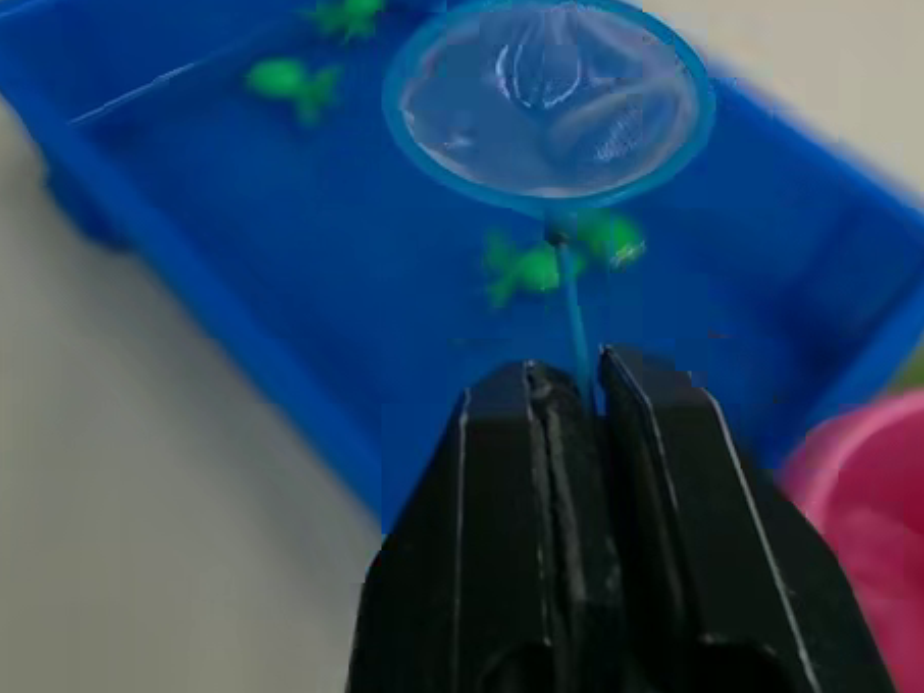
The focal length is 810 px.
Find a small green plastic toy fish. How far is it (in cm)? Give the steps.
Position in the image: (288, 80)
Edge pixels: (247, 84), (335, 98)
Apparent span = sqrt((335 - 247)^2 + (98 - 84)^2) = 89 px
Real span ≈ 3.8 cm
Depth = focal length * real span / apparent span = 810 * 3.8 / 89 = 34.6 cm
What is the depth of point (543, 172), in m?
0.173
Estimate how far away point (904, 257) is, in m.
0.255
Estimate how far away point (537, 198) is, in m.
0.170
